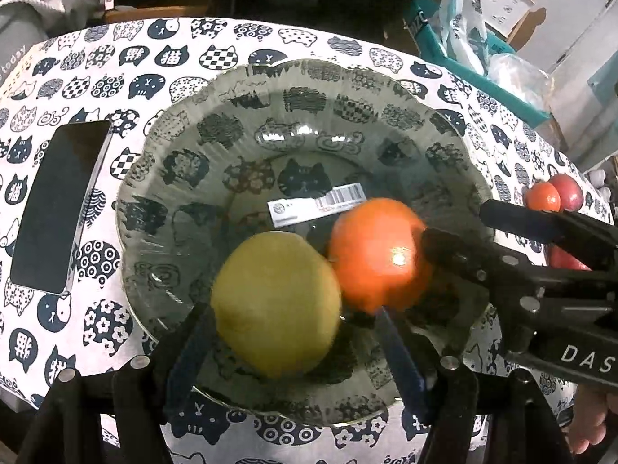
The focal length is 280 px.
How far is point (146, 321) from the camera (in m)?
0.122
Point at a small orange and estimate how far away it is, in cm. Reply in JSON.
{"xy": [379, 262], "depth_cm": 13.5}
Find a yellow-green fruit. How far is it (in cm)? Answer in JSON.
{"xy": [276, 292], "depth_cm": 12.1}
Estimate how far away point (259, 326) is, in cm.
11.7
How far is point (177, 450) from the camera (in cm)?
12.0
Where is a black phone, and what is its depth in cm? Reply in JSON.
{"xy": [57, 248], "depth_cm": 15.5}
